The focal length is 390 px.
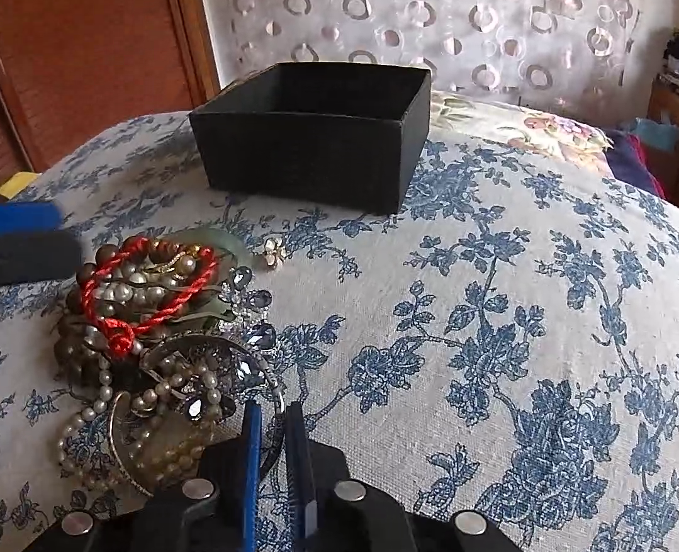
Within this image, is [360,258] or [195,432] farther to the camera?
[360,258]

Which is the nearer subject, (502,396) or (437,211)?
(502,396)

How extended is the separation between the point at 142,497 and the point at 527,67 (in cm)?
215.6

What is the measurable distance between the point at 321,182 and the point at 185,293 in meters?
0.107

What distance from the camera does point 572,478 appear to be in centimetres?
10.7

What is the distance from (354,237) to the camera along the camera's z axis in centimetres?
20.2

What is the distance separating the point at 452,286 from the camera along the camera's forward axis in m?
0.176

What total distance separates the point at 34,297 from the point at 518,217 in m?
0.294

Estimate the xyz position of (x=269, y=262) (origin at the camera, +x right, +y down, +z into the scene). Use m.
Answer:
(-0.033, -0.006, 0.182)

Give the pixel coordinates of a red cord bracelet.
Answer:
(143, 291)

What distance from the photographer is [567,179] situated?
25.2cm

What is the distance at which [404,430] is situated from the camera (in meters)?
0.126

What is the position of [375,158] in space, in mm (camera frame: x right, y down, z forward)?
(20, -60, 192)

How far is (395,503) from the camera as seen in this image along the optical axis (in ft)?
0.230

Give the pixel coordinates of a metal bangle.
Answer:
[275,391]

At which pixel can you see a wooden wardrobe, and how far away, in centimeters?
[55,20], 62.3 centimeters

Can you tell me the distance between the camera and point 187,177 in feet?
0.863

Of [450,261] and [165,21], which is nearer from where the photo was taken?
[450,261]

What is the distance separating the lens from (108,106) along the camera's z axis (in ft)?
2.924

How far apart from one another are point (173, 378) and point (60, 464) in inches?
2.52
